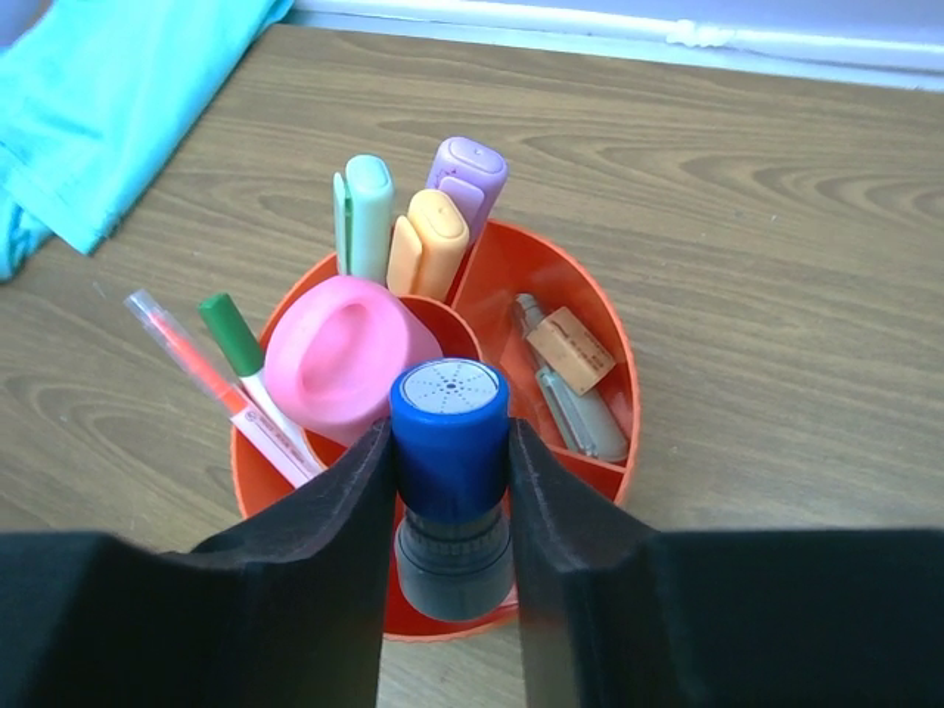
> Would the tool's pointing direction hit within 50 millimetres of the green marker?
No.
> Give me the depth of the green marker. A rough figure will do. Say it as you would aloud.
Two hundred nine millimetres.
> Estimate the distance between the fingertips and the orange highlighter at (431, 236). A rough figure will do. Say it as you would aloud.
Sixty-two millimetres.
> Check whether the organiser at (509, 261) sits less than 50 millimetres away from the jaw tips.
No.
